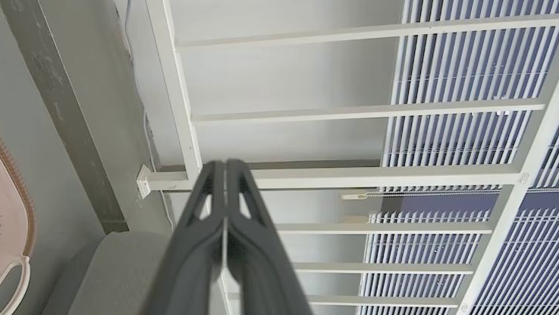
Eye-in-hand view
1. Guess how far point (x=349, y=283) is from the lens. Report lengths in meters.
About 1.334 m
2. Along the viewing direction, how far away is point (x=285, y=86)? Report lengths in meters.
About 1.089 m
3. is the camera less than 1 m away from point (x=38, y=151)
Yes
